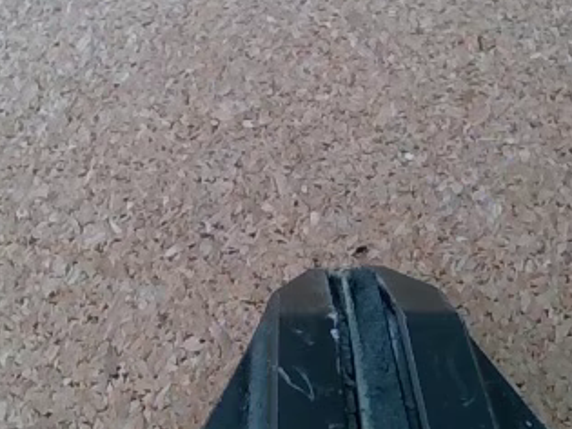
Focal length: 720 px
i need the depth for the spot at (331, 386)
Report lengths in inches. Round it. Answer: 3 inches.
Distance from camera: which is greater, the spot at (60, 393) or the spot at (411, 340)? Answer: The more distant is the spot at (60, 393).
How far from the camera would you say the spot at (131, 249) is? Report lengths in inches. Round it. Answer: I'd estimate 5 inches.
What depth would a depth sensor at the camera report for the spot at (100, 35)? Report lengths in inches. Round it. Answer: Somewhere near 6 inches.
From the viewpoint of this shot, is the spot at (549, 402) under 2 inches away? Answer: No
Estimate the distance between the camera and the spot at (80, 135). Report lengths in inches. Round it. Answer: Somewhere near 5 inches.
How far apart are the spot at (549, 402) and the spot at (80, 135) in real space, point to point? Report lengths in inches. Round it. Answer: Just about 4 inches.
